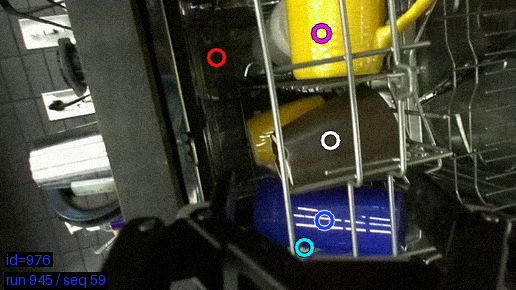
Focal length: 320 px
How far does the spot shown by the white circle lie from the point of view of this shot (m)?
0.263
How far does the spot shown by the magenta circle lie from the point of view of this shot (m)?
0.260
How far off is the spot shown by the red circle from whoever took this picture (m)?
0.688
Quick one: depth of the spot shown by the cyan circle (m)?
0.327
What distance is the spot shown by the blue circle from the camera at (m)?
0.294
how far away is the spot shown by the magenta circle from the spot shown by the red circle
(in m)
0.461
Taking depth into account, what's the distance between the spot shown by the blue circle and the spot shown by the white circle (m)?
0.080
